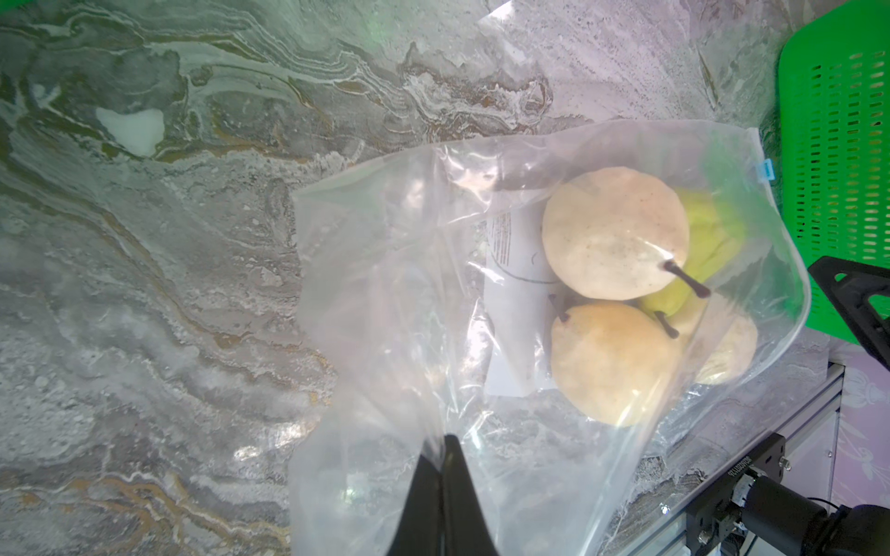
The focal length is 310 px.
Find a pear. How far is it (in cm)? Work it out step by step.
Pixel: (613, 352)
Edge pixels: (581, 411), (635, 308)
Size in pixels = sqrt((635 - 581)^2 + (411 - 308)^2) = 116 px
Actual size ≈ 6.8 cm
Depth = focal length * actual size / size in pixels = 310 * 6.8 / 116 = 18.2 cm
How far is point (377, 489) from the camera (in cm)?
18.8
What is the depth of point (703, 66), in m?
0.27
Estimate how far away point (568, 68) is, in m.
0.21
